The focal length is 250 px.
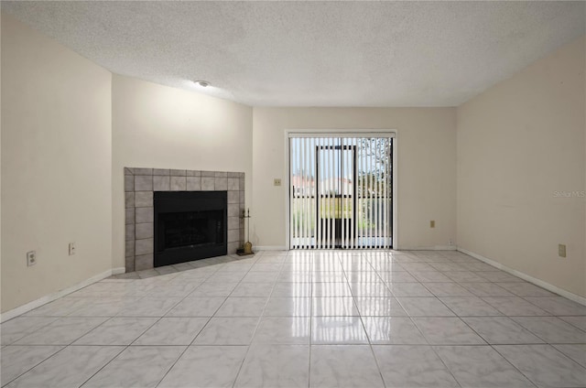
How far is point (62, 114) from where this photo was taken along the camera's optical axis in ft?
8.07

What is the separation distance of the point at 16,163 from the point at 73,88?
98cm

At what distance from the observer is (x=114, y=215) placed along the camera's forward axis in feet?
10.1

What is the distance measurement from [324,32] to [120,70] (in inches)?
95.3

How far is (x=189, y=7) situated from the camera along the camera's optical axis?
195 centimetres

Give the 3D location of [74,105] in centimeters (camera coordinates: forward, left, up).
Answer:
(258, 224, 91)

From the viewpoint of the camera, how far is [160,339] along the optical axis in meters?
1.72

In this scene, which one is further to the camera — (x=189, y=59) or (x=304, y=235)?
(x=304, y=235)

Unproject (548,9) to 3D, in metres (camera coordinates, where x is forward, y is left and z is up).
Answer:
(1.94, -1.97, 1.42)

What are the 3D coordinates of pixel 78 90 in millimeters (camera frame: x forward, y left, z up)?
(2629, 2244, 1086)

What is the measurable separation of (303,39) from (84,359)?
290 cm

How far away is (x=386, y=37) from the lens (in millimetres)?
2289

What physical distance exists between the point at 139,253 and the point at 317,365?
2.76 metres

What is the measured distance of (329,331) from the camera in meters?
1.81

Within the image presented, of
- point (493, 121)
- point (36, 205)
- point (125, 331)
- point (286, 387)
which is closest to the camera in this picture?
point (286, 387)

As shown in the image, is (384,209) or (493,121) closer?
(493,121)

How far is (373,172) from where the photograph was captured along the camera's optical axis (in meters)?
4.31

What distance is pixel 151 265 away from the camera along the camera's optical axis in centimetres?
331

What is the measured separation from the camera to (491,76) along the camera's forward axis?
3062 millimetres

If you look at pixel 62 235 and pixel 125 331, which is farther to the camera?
pixel 62 235

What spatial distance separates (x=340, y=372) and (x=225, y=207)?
300cm

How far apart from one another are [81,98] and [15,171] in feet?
3.35

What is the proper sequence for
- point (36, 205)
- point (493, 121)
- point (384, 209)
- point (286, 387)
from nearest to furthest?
point (286, 387), point (36, 205), point (493, 121), point (384, 209)
